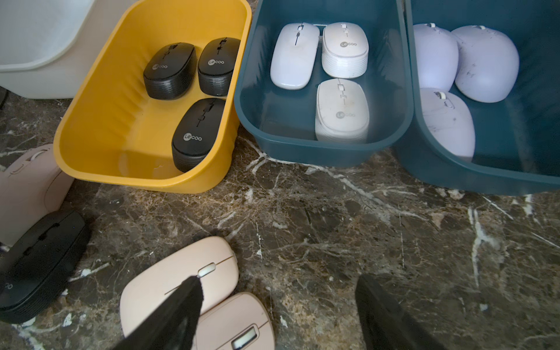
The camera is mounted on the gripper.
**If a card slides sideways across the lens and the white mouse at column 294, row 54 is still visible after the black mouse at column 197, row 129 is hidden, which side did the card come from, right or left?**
left

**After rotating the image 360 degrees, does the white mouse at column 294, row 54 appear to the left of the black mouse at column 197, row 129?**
no

